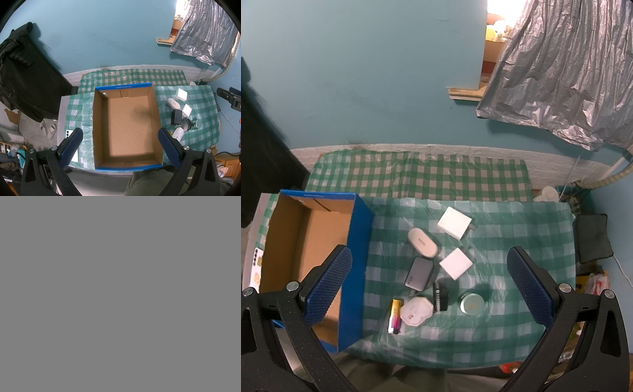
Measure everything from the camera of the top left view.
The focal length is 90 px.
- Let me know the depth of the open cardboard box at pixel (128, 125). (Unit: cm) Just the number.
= 38.6
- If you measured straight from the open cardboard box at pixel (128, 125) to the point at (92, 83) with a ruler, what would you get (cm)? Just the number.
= 65.3
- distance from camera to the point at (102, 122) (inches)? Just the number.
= 15.7
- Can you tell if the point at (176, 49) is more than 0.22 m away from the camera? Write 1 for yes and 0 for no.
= 1
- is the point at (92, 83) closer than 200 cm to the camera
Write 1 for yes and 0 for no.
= 1
